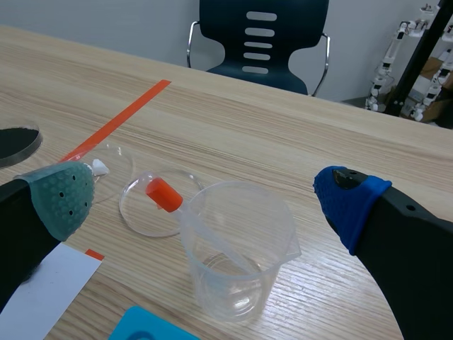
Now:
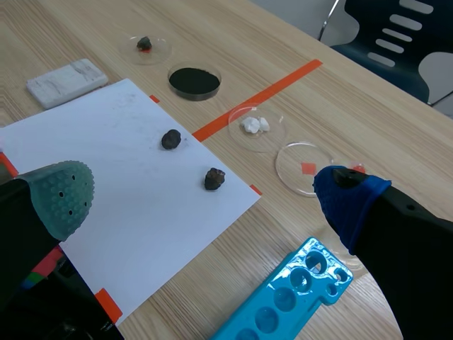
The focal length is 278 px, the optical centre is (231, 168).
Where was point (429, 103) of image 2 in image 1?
[309, 95]
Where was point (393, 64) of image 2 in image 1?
[266, 71]
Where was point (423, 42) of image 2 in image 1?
[282, 45]
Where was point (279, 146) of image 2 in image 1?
[123, 187]
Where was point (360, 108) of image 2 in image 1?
[219, 114]
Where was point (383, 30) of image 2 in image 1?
[245, 43]
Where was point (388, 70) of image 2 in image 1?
[264, 77]
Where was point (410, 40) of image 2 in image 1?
[271, 46]
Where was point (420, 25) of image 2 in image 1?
[273, 31]
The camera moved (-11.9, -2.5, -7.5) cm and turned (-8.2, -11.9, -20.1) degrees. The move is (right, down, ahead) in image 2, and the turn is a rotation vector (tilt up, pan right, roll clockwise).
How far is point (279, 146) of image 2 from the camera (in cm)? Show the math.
In image 1: (123, 187)
Lens distortion: small
Corrected for the turn = (123, 187) rotated by (8.2, 11.9, 20.1) degrees = (190, 121)
Parallax in x = 190 - 279 = -89 px
Pixels from centre = 190 - 231 = -41 px
Depth = (focal length × move right - pixels from centre × move ahead) / parallax = (278 × (-11.9) - (-41) × (-7.5)) / (-89) = (-3308.2 - 307.5) / (-89) = -3615.7 / (-89) = 40.6 cm
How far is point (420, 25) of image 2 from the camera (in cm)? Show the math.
In image 1: (273, 31)
Lens distortion: too large to triangulate
Estimated depth ≈ 95.5 cm
